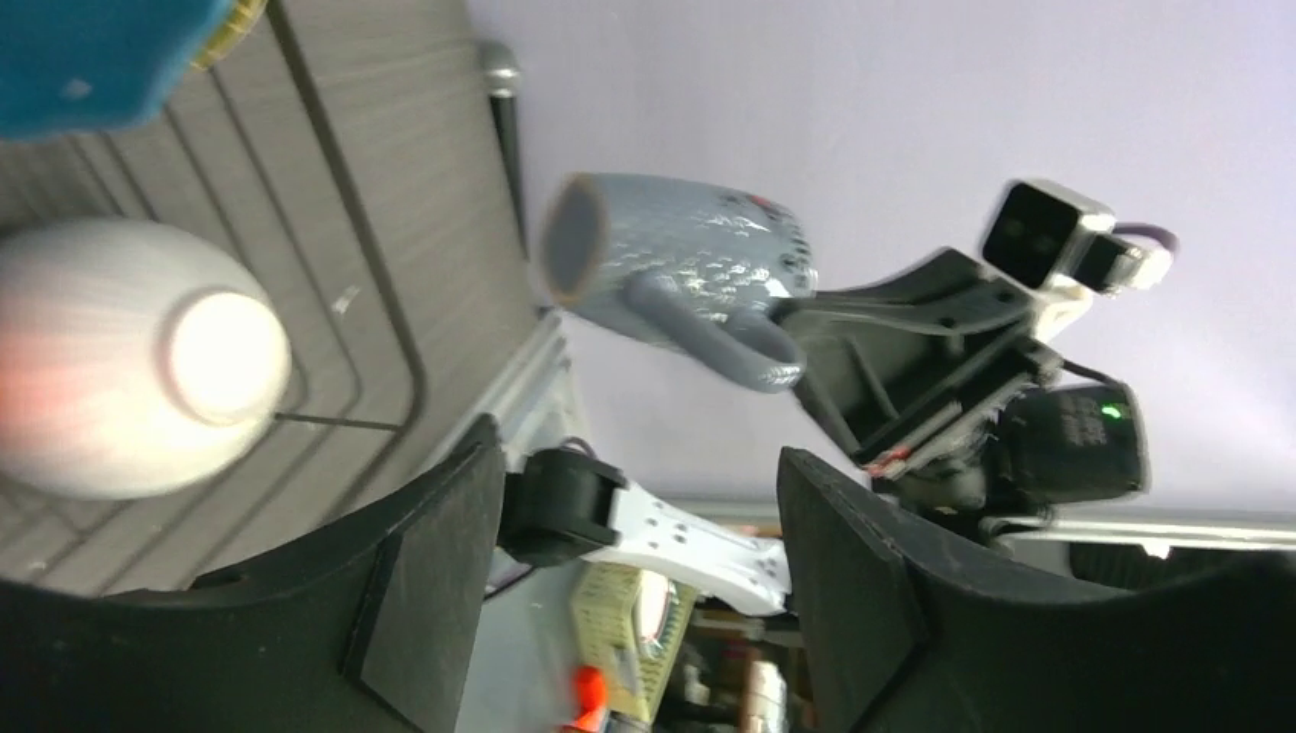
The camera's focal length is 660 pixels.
**Question:** What does the small grey-blue mug measure across?
(A) 87 millimetres
(B) 231 millimetres
(C) 142 millimetres
**Answer:** A

**Question:** How far away does the small grey-blue mug sit from the point where this was shot?
(A) 2038 millimetres
(B) 227 millimetres
(C) 980 millimetres
(D) 471 millimetres
**Answer:** B

